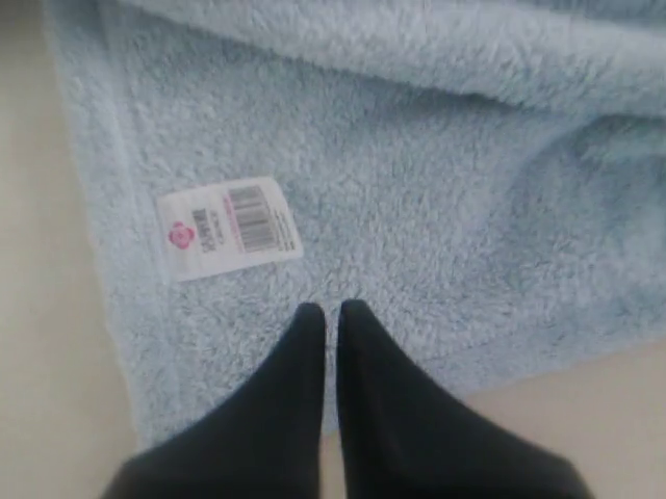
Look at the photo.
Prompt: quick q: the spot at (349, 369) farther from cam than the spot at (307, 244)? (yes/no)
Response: No

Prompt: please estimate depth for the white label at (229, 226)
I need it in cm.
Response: ~18.0 cm

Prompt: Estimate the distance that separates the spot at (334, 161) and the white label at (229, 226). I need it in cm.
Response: ~4.4 cm

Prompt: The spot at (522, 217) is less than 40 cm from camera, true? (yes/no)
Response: Yes

